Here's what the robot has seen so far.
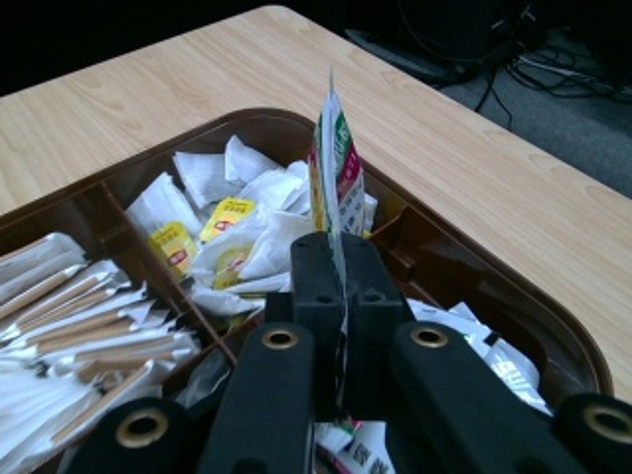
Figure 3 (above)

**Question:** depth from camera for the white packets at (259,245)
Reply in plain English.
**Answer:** Somewhere near 22.9 cm.

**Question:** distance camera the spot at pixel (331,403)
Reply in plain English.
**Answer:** 8.2 cm from the camera.

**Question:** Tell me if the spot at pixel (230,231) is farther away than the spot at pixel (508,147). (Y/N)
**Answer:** N

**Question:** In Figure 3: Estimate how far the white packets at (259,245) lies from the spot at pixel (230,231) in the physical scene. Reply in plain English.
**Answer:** Estimated: 1.7 cm.

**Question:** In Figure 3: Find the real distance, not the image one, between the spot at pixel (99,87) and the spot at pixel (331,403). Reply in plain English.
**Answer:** 41.8 cm

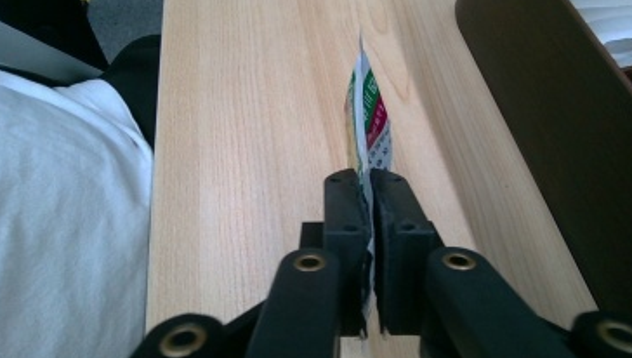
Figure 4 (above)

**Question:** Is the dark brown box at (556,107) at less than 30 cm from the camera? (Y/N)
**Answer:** Y

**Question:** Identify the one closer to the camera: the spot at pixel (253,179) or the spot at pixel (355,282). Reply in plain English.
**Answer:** That would be the spot at pixel (355,282).

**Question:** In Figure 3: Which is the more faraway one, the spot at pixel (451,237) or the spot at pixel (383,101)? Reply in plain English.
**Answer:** The spot at pixel (383,101) sits farther back.

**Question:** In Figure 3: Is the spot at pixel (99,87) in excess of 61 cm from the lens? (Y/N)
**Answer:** N

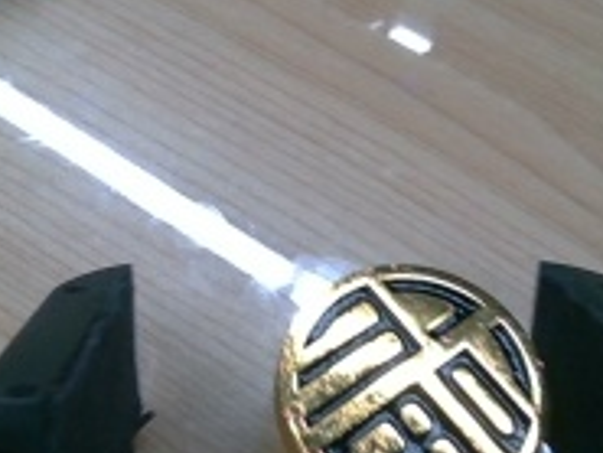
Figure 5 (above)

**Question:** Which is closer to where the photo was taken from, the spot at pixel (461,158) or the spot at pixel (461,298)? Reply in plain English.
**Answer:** Should be the spot at pixel (461,298).

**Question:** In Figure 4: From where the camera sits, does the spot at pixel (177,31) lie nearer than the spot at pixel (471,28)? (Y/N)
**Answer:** N

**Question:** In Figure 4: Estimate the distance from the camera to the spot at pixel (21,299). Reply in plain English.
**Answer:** Estimated at 16.5 cm.

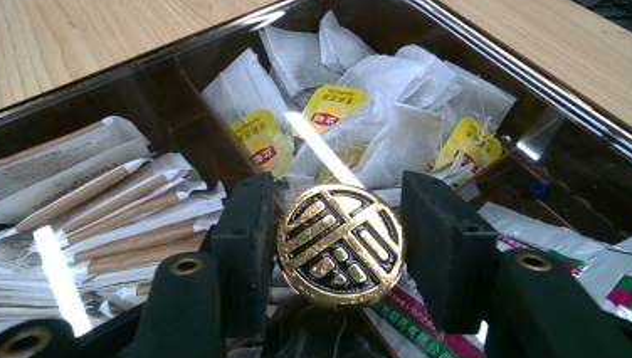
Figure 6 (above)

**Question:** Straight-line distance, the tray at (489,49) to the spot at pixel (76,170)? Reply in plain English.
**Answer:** Somewhere around 19.0 cm.

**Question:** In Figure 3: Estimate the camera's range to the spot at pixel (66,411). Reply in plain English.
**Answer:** The depth is 16.6 cm.

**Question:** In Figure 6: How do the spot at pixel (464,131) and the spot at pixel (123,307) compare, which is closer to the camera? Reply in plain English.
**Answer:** The spot at pixel (123,307).

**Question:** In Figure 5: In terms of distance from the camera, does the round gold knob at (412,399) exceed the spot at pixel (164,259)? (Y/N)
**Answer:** N

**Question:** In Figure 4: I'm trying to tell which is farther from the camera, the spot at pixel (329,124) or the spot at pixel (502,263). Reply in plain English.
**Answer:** It's the spot at pixel (329,124).

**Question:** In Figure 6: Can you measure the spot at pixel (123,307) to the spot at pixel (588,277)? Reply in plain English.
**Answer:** I get 14.9 cm.

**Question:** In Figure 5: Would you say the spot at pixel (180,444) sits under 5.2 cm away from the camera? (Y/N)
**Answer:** N

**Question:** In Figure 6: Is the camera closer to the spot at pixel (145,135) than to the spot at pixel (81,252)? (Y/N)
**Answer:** N

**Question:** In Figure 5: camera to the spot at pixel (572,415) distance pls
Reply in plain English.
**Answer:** It's about 8.4 cm away.

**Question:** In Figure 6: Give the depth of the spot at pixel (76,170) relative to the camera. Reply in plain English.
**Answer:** Estimated at 14.5 cm.

